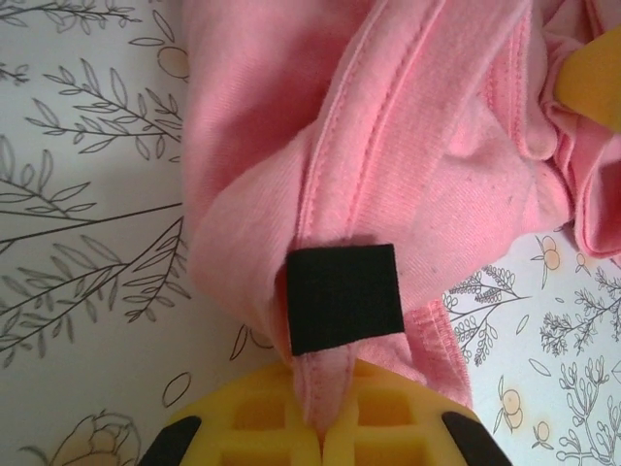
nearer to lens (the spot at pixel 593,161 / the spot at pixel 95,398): The spot at pixel 95,398
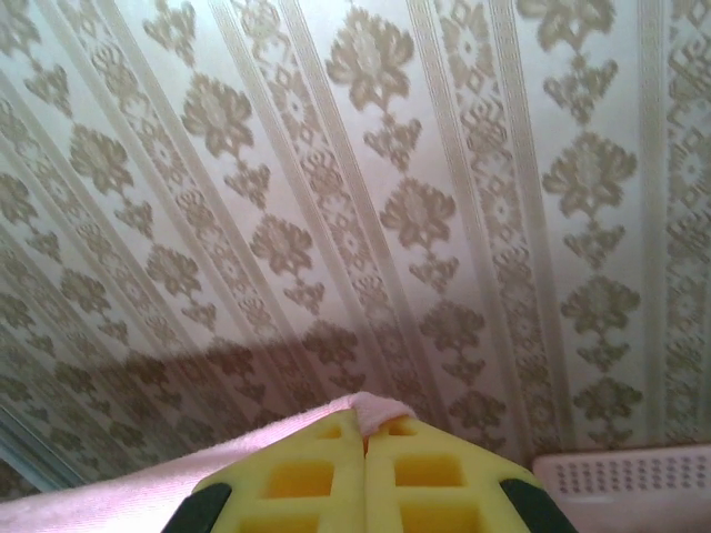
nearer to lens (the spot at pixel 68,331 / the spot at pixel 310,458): The spot at pixel 310,458
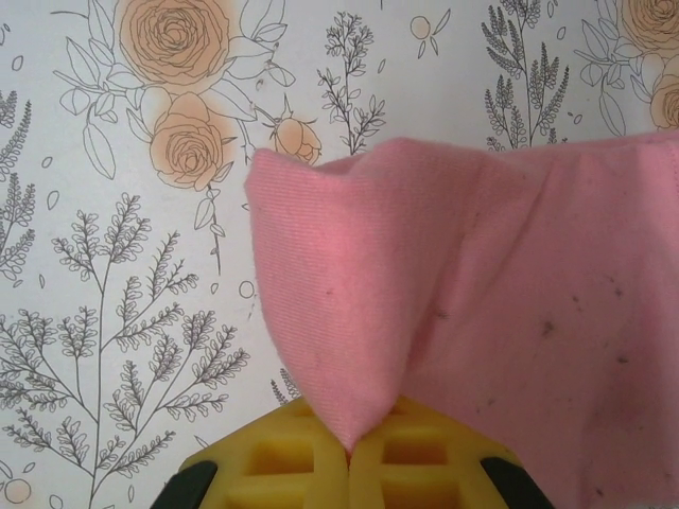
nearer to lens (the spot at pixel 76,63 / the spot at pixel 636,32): The spot at pixel 76,63
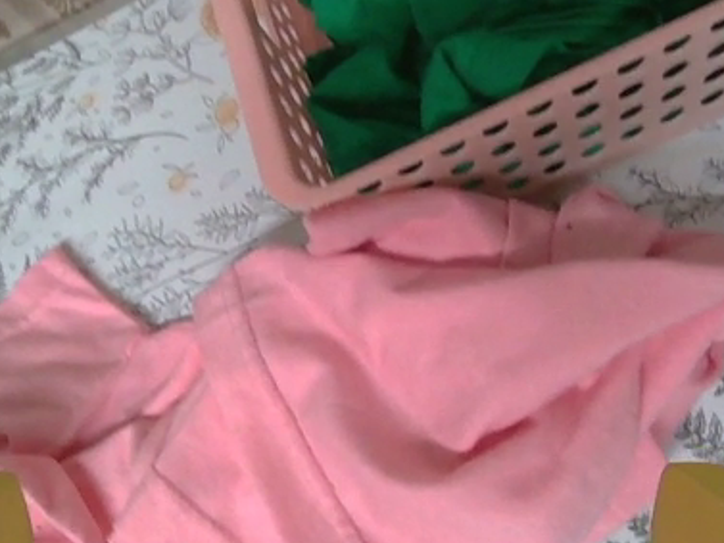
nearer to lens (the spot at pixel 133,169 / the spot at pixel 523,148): The spot at pixel 523,148
